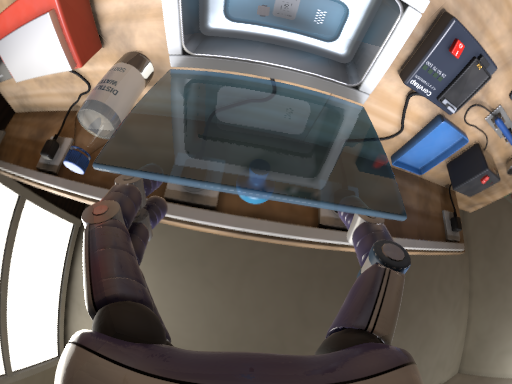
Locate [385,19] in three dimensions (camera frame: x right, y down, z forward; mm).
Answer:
(99, -132, 97)

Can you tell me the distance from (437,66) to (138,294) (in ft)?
1.091

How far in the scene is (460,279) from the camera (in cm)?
152.9

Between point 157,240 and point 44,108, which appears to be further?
point 157,240

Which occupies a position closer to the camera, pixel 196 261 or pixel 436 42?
pixel 436 42

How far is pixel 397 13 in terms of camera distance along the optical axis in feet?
0.267

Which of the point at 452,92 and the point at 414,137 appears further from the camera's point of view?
the point at 414,137

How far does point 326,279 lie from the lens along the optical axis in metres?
1.356

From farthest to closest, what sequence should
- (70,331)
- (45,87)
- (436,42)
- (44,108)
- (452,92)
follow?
(70,331) → (44,108) → (45,87) → (452,92) → (436,42)

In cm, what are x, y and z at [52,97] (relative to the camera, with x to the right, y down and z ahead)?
(-48.9, -22.7, 28.6)

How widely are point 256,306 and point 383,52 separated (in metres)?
1.402

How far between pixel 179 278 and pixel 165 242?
0.852 feet

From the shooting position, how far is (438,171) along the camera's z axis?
0.386 metres

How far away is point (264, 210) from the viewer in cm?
32.3

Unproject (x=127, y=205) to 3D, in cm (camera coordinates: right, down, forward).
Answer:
(-5.6, 0.6, 7.9)

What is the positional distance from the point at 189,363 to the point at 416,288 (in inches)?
89.42

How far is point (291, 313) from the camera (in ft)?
4.029

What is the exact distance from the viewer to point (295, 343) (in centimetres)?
114.3

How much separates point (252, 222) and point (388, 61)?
0.849 ft

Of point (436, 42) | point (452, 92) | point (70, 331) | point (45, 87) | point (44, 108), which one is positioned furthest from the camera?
point (70, 331)

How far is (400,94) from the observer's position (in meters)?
0.241

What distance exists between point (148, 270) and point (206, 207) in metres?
1.193

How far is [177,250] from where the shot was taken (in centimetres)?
127.4
